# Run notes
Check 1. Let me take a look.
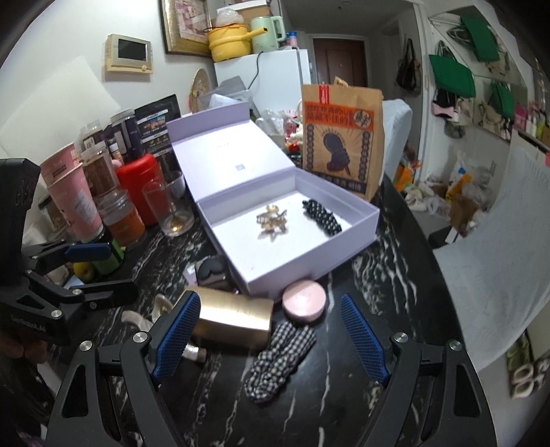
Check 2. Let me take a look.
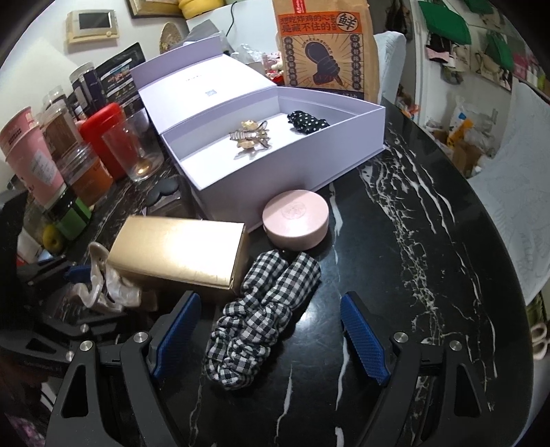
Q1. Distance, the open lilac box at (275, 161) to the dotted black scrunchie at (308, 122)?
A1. 146mm

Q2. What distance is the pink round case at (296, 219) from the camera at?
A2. 149mm

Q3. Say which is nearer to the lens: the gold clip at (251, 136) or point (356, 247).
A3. Point (356, 247)

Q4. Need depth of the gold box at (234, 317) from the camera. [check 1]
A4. 196mm

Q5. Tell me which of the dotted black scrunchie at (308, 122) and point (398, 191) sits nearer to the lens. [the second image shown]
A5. Point (398, 191)

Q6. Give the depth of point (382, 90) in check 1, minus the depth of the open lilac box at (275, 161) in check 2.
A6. 2139mm

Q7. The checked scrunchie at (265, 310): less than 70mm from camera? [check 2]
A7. No

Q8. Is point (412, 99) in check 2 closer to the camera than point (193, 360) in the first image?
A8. No

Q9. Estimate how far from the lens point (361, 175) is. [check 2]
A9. 201mm

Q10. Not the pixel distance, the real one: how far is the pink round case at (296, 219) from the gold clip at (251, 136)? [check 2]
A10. 165mm

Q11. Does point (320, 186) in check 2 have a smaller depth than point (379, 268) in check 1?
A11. Yes

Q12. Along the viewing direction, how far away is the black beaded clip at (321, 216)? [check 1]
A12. 346mm

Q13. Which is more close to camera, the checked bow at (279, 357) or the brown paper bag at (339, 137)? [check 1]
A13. The checked bow

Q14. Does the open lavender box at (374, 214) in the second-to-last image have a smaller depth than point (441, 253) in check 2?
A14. No

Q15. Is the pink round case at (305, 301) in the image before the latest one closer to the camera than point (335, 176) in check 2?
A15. No

